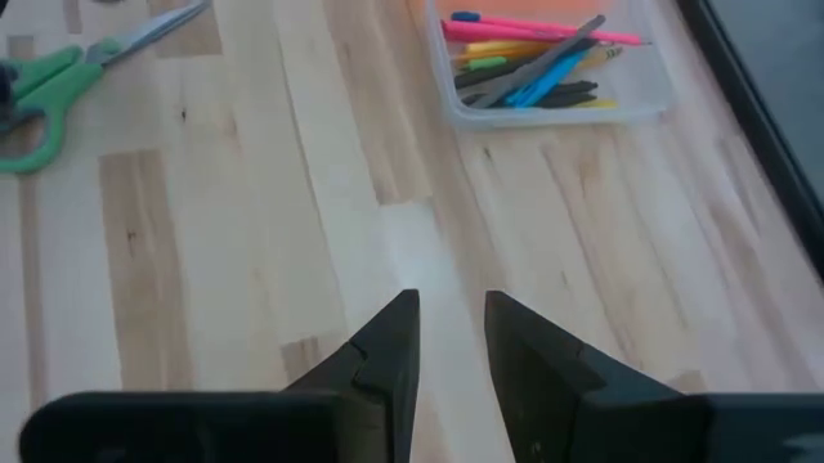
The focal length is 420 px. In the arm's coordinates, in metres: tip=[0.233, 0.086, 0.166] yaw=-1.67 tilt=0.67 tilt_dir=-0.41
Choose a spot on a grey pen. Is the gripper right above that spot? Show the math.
Grey pen: pixel (531, 71)
Spot straight below the gripper: (363, 335)
Error right in the picture ≈ 0.132 m
Error up in the picture ≈ 0.219 m
Picture right, in the arm's axes = (cos(yaw), sin(yaw)) = (cos(-1.67), sin(-1.67)) = (-0.099, -0.995)
Picture up, in the arm's axes = (-sin(yaw), cos(yaw)) = (0.995, -0.099)
Move = error right × picture right + error up × picture up = 0.132 × (-0.099, -0.995) + 0.219 × (0.995, -0.099) = (0.205, -0.153) m
Target = tip + move = (0.233, 0.086) + (0.205, -0.153) = (0.438, -0.067) m
Distance to move = √(0.205² + (-0.153)²) = 0.256 m
Lined up (within 0.02 m)? 0.256 ≥ 0.02, so no
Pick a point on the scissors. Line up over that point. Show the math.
Scissors: pixel (53, 77)
Spot straight below the gripper: (363, 335)
Error right in the picture ≈ -0.213 m
Error up in the picture ≈ 0.163 m
Picture right, in the arm's axes = (cos(yaw), sin(yaw)) = (cos(-1.67), sin(-1.67)) = (-0.099, -0.995)
Picture up, in the arm's axes = (-sin(yaw), cos(yaw)) = (0.995, -0.099)
Move = error right × picture right + error up × picture up = -0.213 × (-0.099, -0.995) + 0.163 × (0.995, -0.099) = (0.183, 0.196) m
Target = tip + move = (0.233, 0.086) + (0.183, 0.196) = (0.416, 0.282) m
Distance to move = √(0.183² + 0.196²) = 0.268 m
Lined up before moving (within 0.02 m)? 0.268 ≥ 0.02, so no
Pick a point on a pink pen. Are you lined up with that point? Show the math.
Pink pen: pixel (461, 31)
Spot straight below the gripper: (363, 335)
Error right in the picture ≈ 0.075 m
Error up in the picture ≈ 0.257 m
Picture right, in the arm's axes = (cos(yaw), sin(yaw)) = (cos(-1.67), sin(-1.67)) = (-0.099, -0.995)
Picture up, in the arm's axes = (-sin(yaw), cos(yaw)) = (0.995, -0.099)
Move = error right × picture right + error up × picture up = 0.075 × (-0.099, -0.995) + 0.257 × (0.995, -0.099) = (0.248, -0.100) m
Target = tip + move = (0.233, 0.086) + (0.248, -0.100) = (0.481, -0.014) m
Distance to move = √(0.248² + (-0.100)²) = 0.267 m
Lined up (within 0.02 m)? 0.267 ≥ 0.02, so no
